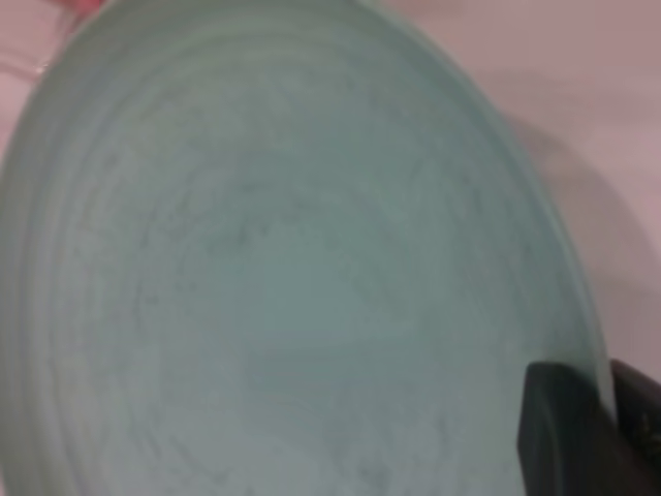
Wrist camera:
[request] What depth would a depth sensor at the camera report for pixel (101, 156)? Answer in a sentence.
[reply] The camera is 0.187 meters from pixel (101, 156).
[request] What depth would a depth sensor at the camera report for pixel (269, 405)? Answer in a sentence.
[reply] The camera is 0.167 meters from pixel (269, 405).
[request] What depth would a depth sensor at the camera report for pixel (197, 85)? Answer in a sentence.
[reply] The camera is 0.171 meters from pixel (197, 85).
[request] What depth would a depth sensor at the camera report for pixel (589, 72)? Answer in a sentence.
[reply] The camera is 0.223 meters from pixel (589, 72).
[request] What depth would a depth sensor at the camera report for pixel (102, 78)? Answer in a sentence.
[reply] The camera is 0.179 meters from pixel (102, 78).
